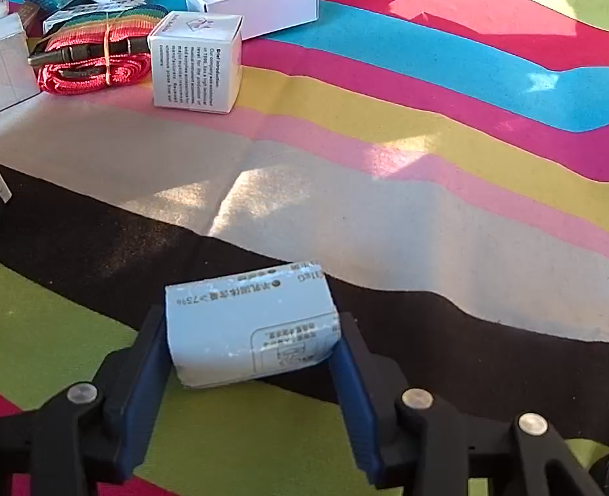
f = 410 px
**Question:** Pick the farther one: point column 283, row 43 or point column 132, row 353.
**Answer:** point column 283, row 43

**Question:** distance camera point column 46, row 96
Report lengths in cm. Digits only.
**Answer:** 18.8

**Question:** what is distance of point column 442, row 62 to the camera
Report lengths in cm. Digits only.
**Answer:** 25.5

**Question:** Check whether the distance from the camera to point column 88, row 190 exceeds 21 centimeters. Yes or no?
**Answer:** no

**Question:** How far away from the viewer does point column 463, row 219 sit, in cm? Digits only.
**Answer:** 17.6

